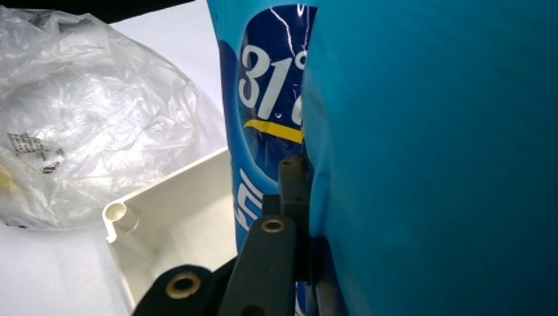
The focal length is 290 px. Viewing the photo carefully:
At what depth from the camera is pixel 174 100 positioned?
32.6 cm

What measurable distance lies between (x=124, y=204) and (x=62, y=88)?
28.1cm

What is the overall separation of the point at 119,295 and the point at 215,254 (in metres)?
0.097

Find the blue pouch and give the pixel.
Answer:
[423,132]

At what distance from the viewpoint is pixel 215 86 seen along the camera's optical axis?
0.445m

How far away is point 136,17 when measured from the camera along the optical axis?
545mm

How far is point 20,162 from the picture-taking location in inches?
10.57

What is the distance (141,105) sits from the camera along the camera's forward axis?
400 millimetres

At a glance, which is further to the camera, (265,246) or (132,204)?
(132,204)

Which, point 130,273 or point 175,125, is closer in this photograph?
point 130,273

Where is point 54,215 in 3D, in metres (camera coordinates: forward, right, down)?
(0.270, -0.213, 0.055)

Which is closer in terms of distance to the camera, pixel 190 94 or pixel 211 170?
pixel 211 170

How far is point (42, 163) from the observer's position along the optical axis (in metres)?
0.344

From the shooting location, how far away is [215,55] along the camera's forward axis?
19.17 inches

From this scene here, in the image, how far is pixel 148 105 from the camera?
40.1 centimetres

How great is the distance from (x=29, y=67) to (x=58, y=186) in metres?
0.235

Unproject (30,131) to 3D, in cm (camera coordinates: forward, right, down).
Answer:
(36.3, -31.6, -3.4)
